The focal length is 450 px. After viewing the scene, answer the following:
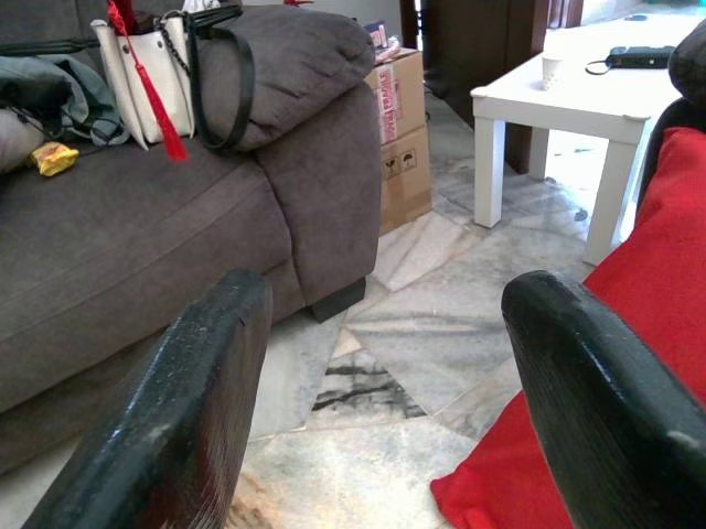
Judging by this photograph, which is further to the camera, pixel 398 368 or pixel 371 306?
pixel 371 306

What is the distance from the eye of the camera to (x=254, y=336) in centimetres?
8.5

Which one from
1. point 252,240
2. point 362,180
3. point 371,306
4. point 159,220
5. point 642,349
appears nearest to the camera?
point 642,349

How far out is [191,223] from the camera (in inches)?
26.74

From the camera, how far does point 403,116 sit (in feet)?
3.550

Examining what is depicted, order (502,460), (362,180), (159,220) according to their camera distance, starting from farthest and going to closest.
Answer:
(362,180)
(159,220)
(502,460)

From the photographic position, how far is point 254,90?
654 millimetres

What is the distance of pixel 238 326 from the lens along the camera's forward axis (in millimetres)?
74

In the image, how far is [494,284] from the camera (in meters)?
1.023

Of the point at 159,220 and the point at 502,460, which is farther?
the point at 159,220

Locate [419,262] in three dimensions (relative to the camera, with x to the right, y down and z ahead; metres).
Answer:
(0.157, -0.002, 1.115)

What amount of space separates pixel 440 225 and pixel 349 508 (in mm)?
756

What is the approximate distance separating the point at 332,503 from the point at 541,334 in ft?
2.340

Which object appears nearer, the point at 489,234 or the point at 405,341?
the point at 405,341

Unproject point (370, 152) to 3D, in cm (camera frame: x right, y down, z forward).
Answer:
(2.6, -20.4, 82.6)

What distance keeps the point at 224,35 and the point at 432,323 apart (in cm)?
67.1

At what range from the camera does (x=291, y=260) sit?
84.2 cm

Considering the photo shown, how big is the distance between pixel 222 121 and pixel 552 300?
68.7cm

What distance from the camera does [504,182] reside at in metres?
1.347

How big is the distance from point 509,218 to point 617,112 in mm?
422

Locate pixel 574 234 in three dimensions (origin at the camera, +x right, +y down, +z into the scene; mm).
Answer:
(548, -74, 1125)

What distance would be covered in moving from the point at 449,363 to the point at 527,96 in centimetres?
57.3

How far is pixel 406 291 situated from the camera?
1.044 m
